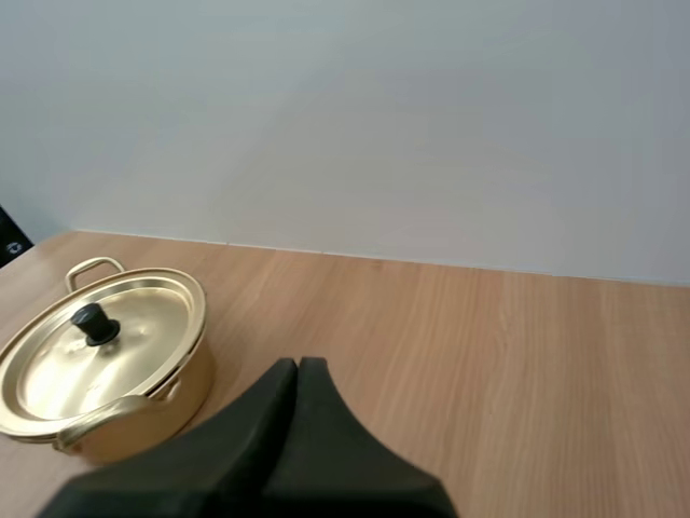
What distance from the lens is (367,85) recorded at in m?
0.350

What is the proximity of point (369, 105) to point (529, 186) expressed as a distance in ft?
0.505

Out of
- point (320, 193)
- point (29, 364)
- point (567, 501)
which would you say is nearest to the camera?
point (567, 501)

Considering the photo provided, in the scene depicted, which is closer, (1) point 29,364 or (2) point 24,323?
(1) point 29,364

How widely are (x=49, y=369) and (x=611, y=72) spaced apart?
0.459 m

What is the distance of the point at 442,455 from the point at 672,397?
0.542 ft

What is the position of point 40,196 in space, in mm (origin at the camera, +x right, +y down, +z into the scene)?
(-477, -103, 642)

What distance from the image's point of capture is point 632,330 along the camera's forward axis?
336 millimetres

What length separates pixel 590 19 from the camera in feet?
0.882

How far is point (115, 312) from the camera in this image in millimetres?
353

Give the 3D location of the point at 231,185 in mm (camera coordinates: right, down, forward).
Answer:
(-134, -90, 481)

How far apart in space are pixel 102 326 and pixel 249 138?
0.226 meters

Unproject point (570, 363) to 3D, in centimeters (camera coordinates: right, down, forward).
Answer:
(17.4, 7.8, 32.3)

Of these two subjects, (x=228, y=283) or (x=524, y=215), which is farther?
(x=228, y=283)

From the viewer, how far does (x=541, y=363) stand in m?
0.328

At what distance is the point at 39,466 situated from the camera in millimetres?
333

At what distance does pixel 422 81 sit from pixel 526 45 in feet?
0.258

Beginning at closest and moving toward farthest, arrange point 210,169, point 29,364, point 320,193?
point 29,364, point 320,193, point 210,169

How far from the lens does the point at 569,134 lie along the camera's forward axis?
317 millimetres

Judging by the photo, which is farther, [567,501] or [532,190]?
[532,190]

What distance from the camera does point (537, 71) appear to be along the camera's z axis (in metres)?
0.298

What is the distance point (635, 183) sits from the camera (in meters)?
0.323

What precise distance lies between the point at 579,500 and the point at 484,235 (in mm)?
228
